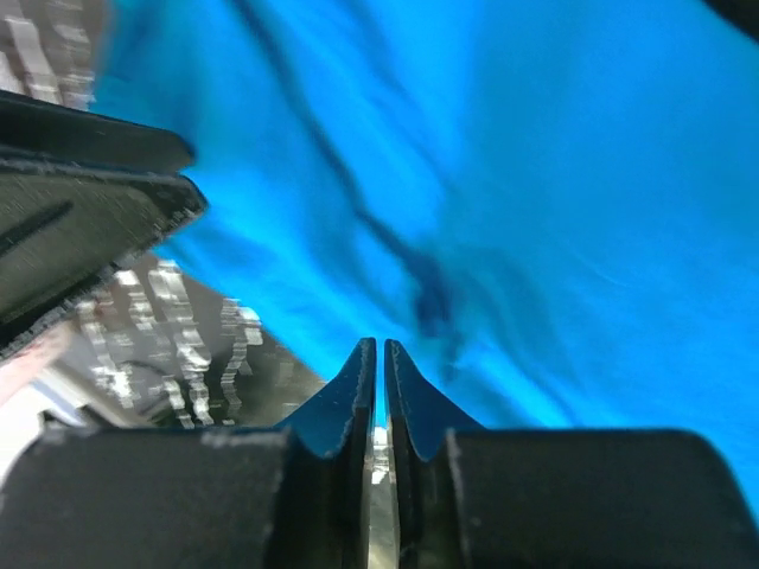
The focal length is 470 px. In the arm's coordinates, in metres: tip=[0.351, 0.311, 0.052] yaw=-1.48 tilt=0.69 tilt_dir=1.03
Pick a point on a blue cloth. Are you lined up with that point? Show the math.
Blue cloth: at (506, 186)
Going straight down, the gripper lands at: (422, 312)
Offset right in the image ≈ 0.023 m
Offset up in the image ≈ 0.048 m
Image right, in the arm's axes = (cos(yaw), sin(yaw)) = (cos(-1.48), sin(-1.48)) = (0.091, -0.996)
Image up, in the arm's axes = (-sin(yaw), cos(yaw)) = (0.996, 0.091)
Move = offset right · image right + offset up · image up = 0.023 · (0.091, -0.996) + 0.048 · (0.996, 0.091) = (0.050, -0.019) m
Goal = tip + move = (0.351, 0.311) + (0.050, -0.019) = (0.401, 0.292) m
Length of the move = √(0.050² + (-0.019)²) = 0.053 m
Lined up (within 0.02 m)? 0.053 ≥ 0.02, so no
